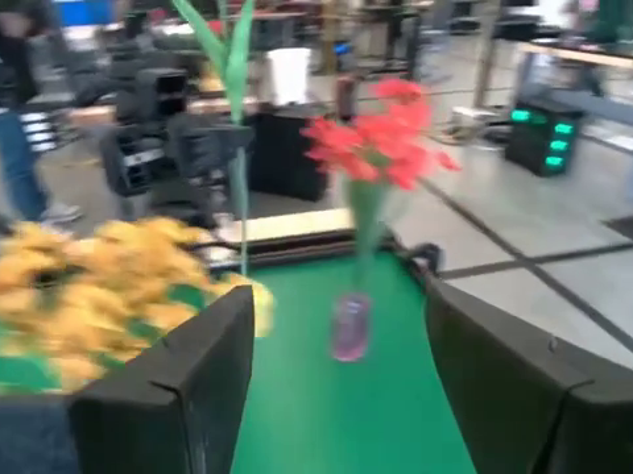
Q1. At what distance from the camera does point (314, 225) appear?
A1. Approx. 0.87 m.

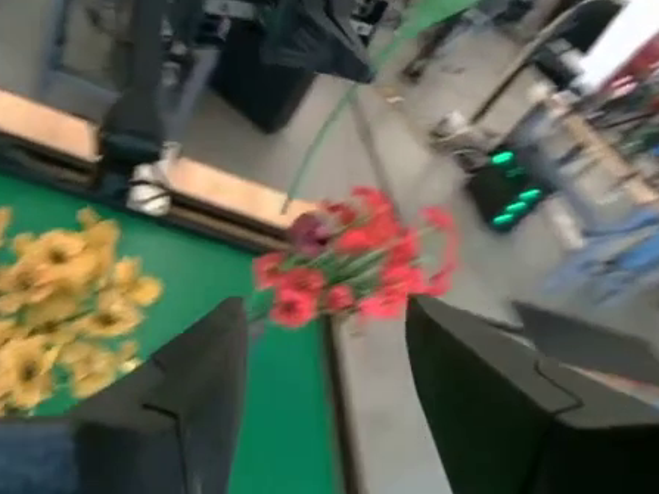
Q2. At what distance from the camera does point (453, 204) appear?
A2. Approx. 3.50 m.

